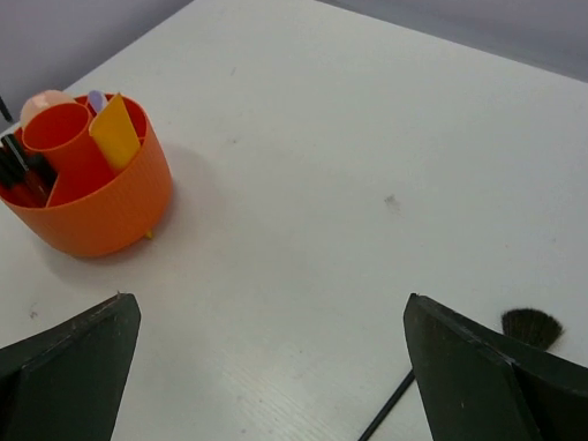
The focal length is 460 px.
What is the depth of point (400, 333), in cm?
35.9
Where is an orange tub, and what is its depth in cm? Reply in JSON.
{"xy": [92, 196], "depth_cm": 37.1}
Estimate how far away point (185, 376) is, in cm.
36.5
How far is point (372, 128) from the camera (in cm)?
49.5
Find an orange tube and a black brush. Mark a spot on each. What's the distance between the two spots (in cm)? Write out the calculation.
Orange tube: pixel (117, 133), depth: about 36.7 cm
Black brush: pixel (532, 327), depth: about 33.3 cm
Difference in the image plane: about 35.2 cm
Depth difference = 36.7 - 33.3 = 3.4 cm
Distance = sqrt(difference in the image plane^2 + depth difference^2) = sqrt(35.2^2 + 3.4^2) = 35.4 cm
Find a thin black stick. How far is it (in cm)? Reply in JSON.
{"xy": [369, 432], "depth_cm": 31.9}
